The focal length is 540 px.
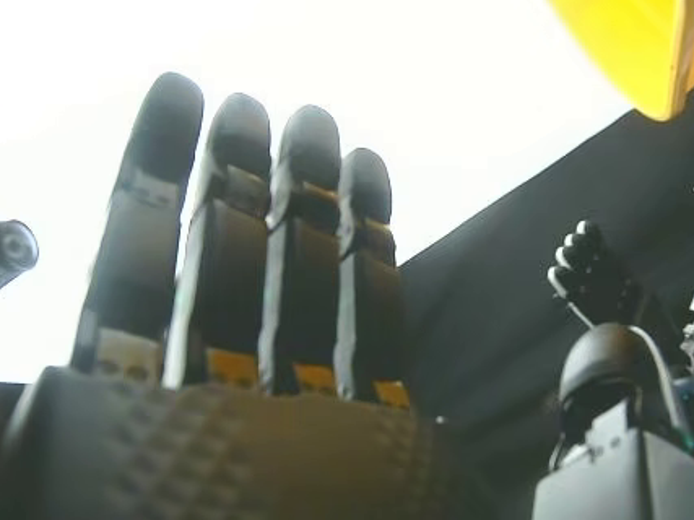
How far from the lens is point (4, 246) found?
0.802ft

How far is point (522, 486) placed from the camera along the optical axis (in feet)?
2.77

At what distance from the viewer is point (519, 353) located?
0.82 meters

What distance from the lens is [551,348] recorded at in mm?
794
